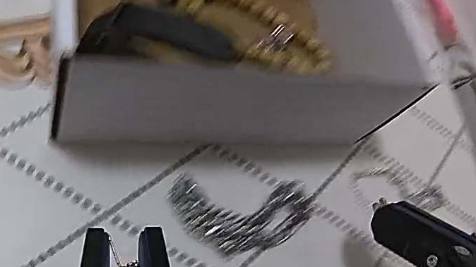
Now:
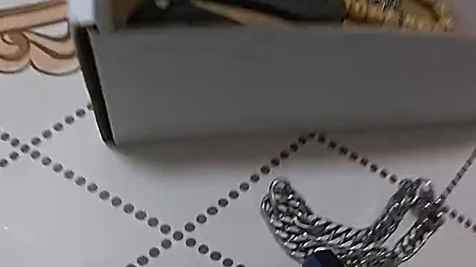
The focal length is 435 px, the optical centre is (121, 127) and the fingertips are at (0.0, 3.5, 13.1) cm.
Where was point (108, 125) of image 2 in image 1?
[56, 128]
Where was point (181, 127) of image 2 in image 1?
[112, 132]
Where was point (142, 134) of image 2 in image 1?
[81, 136]
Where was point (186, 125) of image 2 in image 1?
[116, 131]
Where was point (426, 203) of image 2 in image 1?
[298, 200]
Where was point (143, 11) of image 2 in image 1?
[88, 41]
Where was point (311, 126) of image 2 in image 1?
[210, 138]
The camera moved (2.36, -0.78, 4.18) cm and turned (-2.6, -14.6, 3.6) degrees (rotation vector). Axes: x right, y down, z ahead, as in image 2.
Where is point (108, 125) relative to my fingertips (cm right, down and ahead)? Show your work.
Match in image 1: (56, 128)
Lens distortion: small
Without the rotation = (56, 128) rotated by (2.6, 14.6, -3.6) degrees = (167, 109)
Parallax in x = 167 - 108 = 59 px
Pixels from centre = 167 - 121 = 46 px
Depth = (focal length × move right - pixels from centre × move ahead) / parallax = (435 × 2.36 - 46 × 4.18) / 59 = (1026.6 - 192.28) / 59 = 834.32 / 59 = 14.1 cm
Right of the camera = (x - centre x) × depth / focal length = (108 - 121) × 14.1 / 435 = -0.4 cm
Down from the camera = (y - centre y) × depth / focal length = (125 - 127) × 14.1 / 435 = -0.1 cm
Offset = (right, down, depth) - fingertips = (-0.4, -0.1, 14.1) - (0.0, 3.5, 13.1) = (-0.4, -3.6, 1.0) cm
Would closing now pinch that exact spot? no
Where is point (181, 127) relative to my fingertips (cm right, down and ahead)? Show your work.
Match in image 1: (112, 132)
Lens distortion: small
Without the rotation = (112, 132) rotated by (2.6, 14.6, -3.6) degrees = (224, 109)
Parallax in x = 224 - 181 = 43 px
Pixels from centre = 224 - 121 = 103 px
Depth = (focal length × move right - pixels from centre × move ahead) / parallax = (435 × 2.36 - 103 × 4.18) / 43 = (1026.6 - 430.54) / 43 = 596.06 / 43 = 13.9 cm
Right of the camera = (x - centre x) × depth / focal length = (181 - 121) × 13.9 / 435 = 1.9 cm
Down from the camera = (y - centre y) × depth / focal length = (127 - 127) × 13.9 / 435 = 0.0 cm
Offset = (right, down, depth) - fingertips = (1.9, 0.0, 13.9) - (0.0, 3.5, 13.1) = (1.9, -3.5, 0.8) cm
Would closing now pinch that exact spot? no
